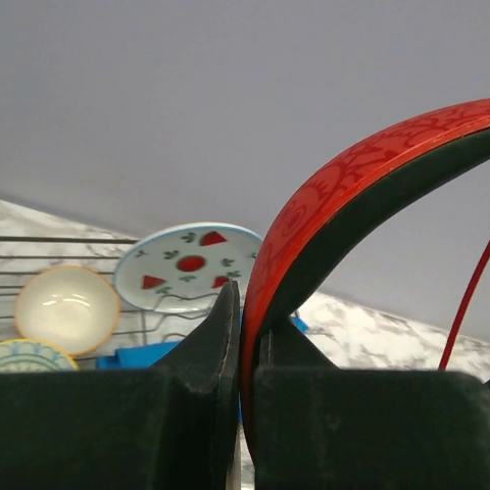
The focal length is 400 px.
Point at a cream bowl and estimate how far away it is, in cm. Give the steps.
Location: (67, 306)
Opposite edges: (22, 289), (116, 326)
Size in pixels = sqrt((116 - 22)**2 + (326 - 289)**2) = 101 px
Real size ~ 11.5 cm
Distance from the camera = focal length * real size / size in pixels = 400 * 11.5 / 101 = 45.5 cm
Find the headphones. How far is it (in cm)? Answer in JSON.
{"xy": [388, 170], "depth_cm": 9.2}
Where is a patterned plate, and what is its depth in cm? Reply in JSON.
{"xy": [20, 354], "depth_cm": 42.4}
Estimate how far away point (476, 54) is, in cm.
37.6
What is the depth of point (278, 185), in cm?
53.2
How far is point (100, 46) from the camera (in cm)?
38.8
